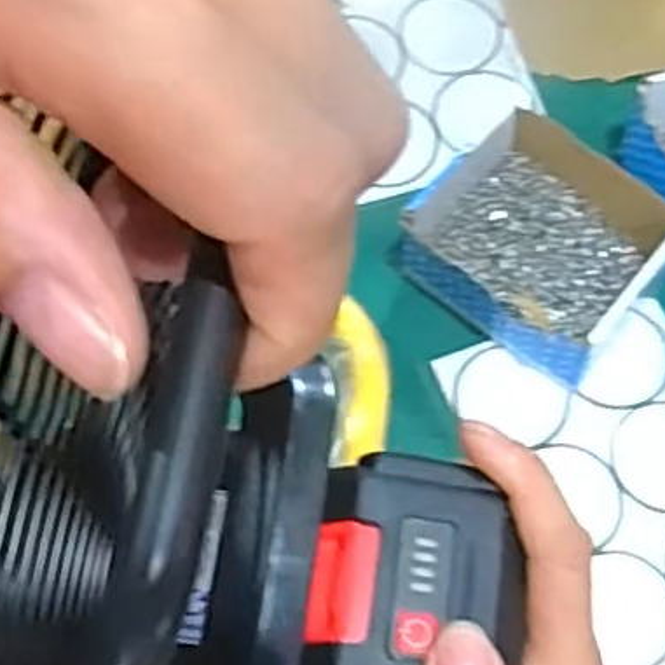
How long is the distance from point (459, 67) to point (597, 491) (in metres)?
0.305

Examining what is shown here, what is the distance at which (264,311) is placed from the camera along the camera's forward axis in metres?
0.134

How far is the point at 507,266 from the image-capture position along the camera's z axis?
61.1cm

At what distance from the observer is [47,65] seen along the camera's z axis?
11.3 cm

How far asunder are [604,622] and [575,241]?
0.751ft

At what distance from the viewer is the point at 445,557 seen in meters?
0.256

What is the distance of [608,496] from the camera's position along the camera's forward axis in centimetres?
57.0

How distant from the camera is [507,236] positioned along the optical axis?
0.620 m

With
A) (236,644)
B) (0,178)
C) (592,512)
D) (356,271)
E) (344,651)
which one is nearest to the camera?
(0,178)

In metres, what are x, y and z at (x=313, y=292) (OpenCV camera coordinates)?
(-0.002, -0.005, 0.130)

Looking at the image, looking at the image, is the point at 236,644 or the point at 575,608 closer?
the point at 236,644

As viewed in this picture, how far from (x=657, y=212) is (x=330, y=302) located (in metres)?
0.487

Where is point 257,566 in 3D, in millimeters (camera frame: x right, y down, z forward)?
(-16, 49, 214)

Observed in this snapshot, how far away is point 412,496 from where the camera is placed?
264 millimetres

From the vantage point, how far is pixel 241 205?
119mm

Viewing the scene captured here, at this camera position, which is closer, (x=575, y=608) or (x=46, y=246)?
(x=46, y=246)

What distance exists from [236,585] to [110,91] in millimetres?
129

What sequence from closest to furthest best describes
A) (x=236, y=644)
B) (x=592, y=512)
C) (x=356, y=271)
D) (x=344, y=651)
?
(x=236, y=644) → (x=344, y=651) → (x=592, y=512) → (x=356, y=271)

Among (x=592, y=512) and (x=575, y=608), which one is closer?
(x=575, y=608)

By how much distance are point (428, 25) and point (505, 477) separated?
0.519m

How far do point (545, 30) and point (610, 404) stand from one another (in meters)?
0.300

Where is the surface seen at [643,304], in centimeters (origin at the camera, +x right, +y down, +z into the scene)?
(19.1, -1.7, 61.3)

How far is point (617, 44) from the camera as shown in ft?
2.386
